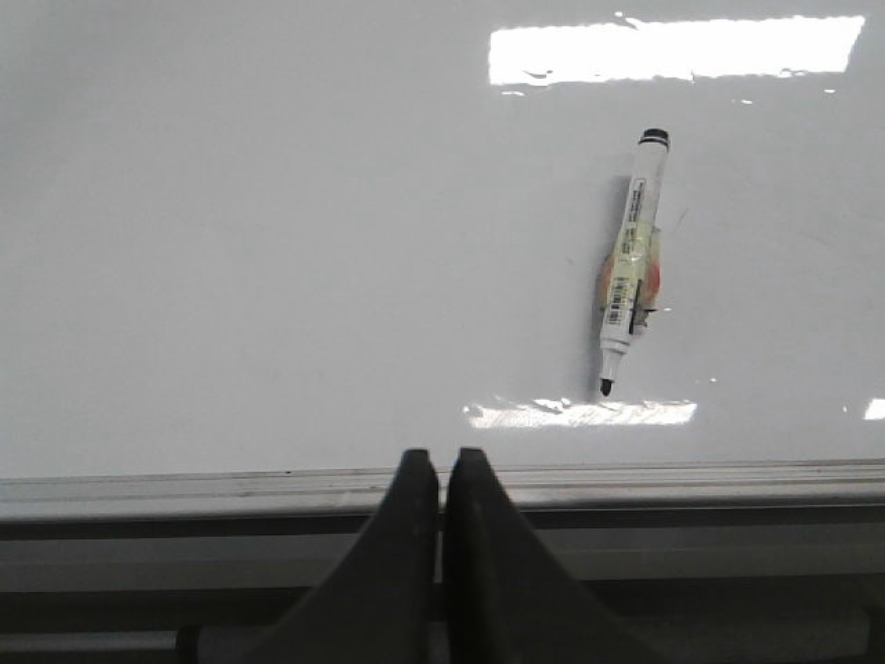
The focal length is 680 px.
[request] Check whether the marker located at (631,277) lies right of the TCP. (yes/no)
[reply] Yes.
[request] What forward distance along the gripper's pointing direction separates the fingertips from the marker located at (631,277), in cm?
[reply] ~21.8 centimeters.
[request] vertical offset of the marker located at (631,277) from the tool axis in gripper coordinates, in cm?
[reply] Down 3.3 centimeters.
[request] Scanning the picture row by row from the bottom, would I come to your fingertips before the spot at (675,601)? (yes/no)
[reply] No.
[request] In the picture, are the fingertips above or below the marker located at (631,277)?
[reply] Below.
